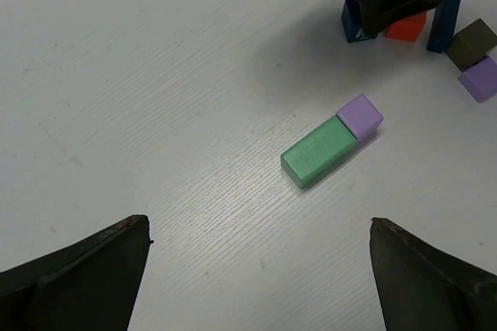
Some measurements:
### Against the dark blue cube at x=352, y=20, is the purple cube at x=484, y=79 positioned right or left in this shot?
right

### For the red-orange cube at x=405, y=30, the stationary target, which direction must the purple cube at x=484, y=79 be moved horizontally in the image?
left

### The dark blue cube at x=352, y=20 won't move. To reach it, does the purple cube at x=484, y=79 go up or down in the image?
up

